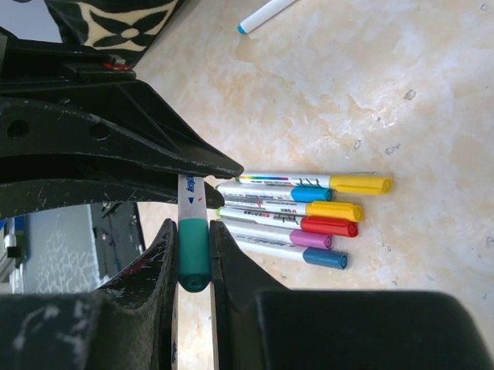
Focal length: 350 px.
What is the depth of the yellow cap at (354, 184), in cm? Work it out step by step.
True size: about 4.1 cm
Edge pixels: (330, 183), (392, 186)
Size in pixels = sqrt((392 - 330)^2 + (186 - 183)^2) = 62 px
Depth = focal length * true size / size in pixels = 350 * 4.1 / 62 = 23.1 cm
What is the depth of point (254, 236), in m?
0.31
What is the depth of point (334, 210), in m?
0.25
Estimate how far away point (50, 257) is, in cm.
67.7
